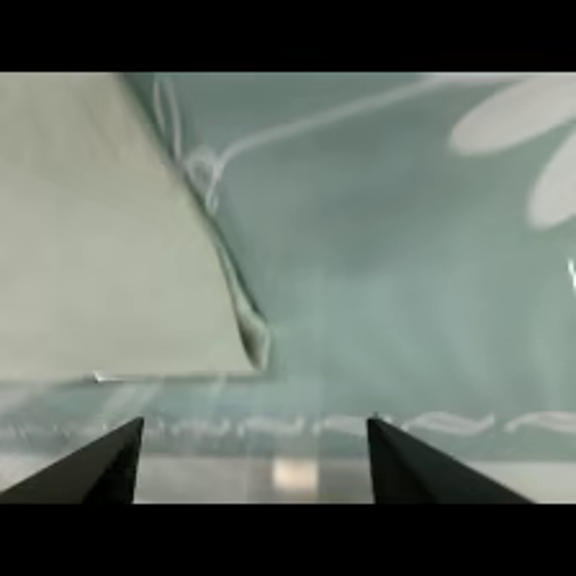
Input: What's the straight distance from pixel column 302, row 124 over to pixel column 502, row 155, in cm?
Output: Just about 6 cm.
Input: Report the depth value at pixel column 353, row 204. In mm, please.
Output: Close to 188 mm.
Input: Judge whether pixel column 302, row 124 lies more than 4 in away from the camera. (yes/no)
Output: Yes
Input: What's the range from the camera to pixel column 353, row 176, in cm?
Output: 18 cm.
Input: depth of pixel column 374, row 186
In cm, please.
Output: Around 18 cm.
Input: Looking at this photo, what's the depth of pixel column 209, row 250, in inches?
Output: It's 9 in away.
